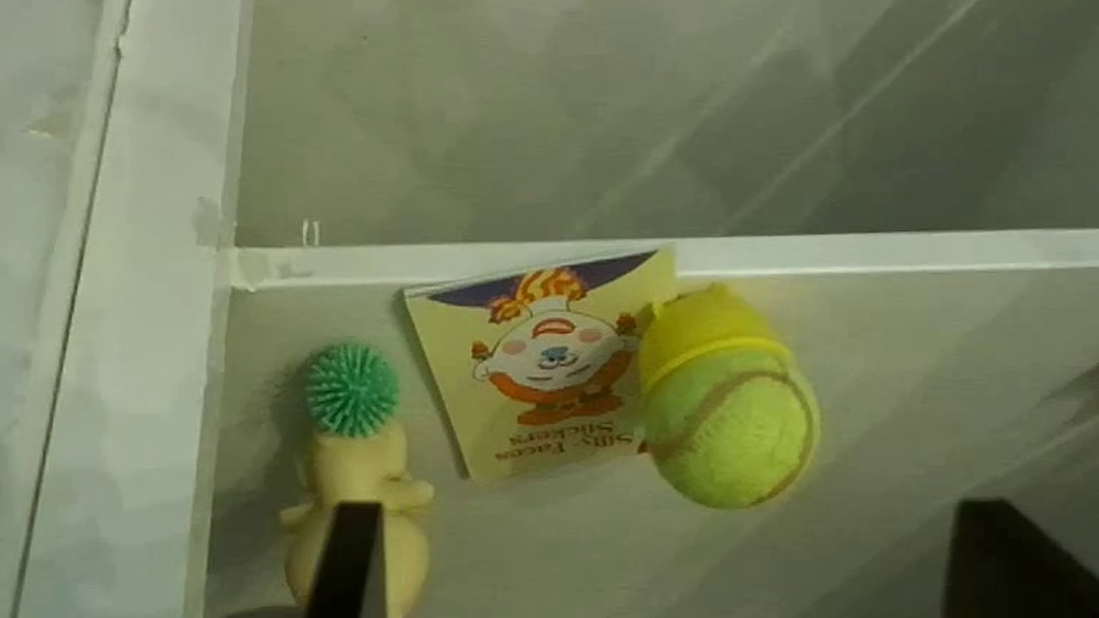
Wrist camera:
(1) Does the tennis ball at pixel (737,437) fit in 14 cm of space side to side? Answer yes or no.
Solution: Yes
